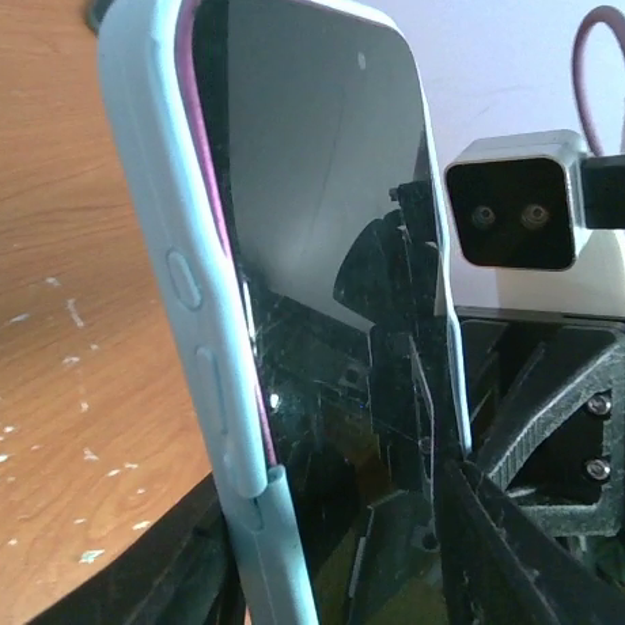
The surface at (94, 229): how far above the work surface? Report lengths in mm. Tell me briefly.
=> It's 0 mm up.
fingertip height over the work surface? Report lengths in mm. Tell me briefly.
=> The drop is 239 mm.
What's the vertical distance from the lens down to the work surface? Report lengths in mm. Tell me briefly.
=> It's 297 mm up.
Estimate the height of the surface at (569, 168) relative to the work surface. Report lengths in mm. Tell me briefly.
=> Its height is 291 mm.
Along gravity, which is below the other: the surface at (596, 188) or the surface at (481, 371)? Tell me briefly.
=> It's the surface at (481, 371).
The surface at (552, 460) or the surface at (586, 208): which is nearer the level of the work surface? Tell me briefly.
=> It's the surface at (552, 460).
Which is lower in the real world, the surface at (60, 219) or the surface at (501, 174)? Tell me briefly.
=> It's the surface at (60, 219).
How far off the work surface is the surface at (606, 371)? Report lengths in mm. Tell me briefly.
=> It's 276 mm up.
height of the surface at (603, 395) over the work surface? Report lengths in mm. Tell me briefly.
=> It's 272 mm up.
